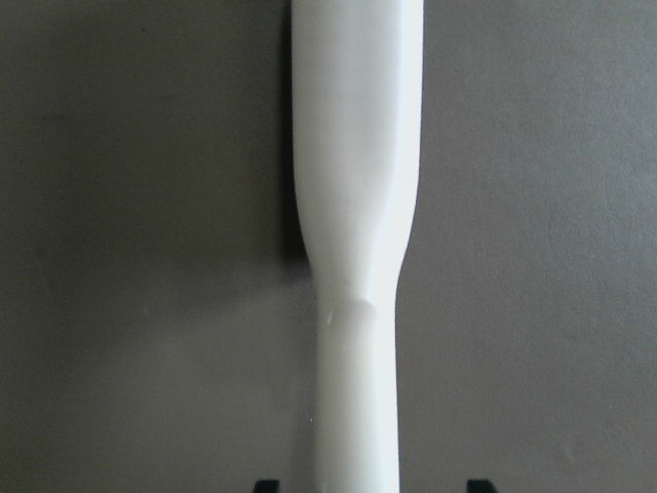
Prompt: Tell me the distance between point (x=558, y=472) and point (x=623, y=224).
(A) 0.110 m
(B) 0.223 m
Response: A

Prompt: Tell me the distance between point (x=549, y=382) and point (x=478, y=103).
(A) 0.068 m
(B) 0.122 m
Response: B

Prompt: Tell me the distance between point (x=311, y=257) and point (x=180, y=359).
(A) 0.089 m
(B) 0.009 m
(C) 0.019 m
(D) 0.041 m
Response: A

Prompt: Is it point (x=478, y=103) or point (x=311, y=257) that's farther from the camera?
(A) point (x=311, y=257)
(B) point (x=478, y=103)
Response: B

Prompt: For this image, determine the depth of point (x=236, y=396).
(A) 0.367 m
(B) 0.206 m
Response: B

